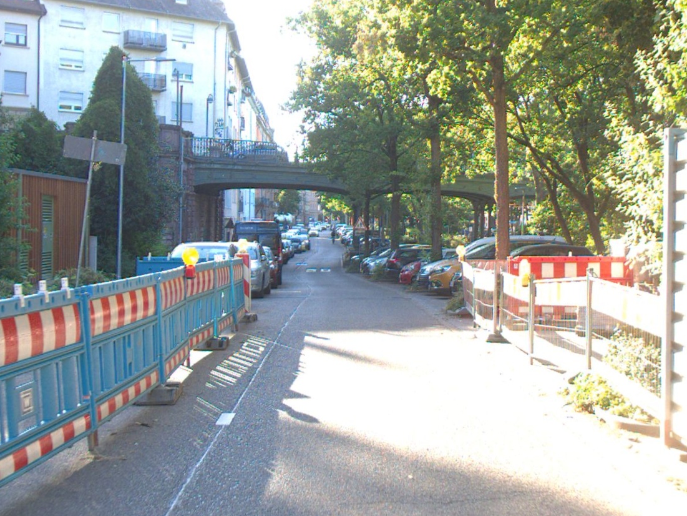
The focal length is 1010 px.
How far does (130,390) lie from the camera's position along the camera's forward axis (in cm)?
810

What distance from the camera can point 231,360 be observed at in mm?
11873

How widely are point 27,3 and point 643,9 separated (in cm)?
5768

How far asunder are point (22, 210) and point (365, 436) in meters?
19.3

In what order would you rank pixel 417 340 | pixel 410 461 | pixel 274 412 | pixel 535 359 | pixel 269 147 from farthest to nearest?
pixel 269 147 → pixel 417 340 → pixel 535 359 → pixel 274 412 → pixel 410 461

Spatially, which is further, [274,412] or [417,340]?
[417,340]

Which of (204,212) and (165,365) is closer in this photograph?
(165,365)

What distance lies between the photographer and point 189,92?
7657 cm

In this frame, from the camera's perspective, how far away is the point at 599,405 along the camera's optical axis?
8.74 m

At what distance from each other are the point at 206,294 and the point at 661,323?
667 cm

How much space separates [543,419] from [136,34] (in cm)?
6951

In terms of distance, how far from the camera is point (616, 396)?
336 inches

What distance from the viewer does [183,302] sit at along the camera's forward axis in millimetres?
11034

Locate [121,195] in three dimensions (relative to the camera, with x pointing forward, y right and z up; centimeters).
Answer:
(3355, -737, 200)

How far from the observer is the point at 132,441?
24.1 feet

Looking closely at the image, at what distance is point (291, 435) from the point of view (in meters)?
7.60

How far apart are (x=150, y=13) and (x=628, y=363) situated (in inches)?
2759

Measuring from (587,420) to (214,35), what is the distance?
237ft

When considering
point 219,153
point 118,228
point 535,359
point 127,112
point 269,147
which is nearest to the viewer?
point 535,359

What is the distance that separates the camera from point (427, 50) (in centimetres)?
2235

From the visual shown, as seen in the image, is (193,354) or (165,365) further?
(193,354)

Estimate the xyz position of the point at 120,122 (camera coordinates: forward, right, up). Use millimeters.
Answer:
(35919, -7931, 4617)

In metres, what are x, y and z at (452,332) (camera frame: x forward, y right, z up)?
(16.33, 1.77, -1.14)
